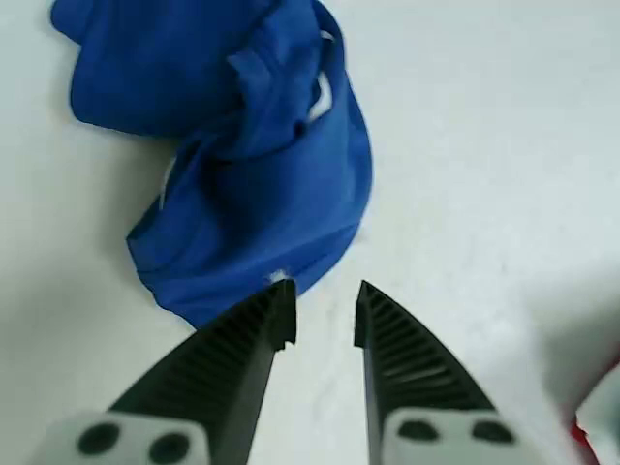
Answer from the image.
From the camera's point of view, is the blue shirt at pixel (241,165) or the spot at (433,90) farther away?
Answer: spot at (433,90)
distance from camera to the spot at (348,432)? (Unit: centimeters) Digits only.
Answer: 22.7
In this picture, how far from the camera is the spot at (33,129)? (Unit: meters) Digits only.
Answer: 0.226
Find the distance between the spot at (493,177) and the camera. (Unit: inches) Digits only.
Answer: 10.8
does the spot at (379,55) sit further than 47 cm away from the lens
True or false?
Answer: False
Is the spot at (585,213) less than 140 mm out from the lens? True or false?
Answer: False
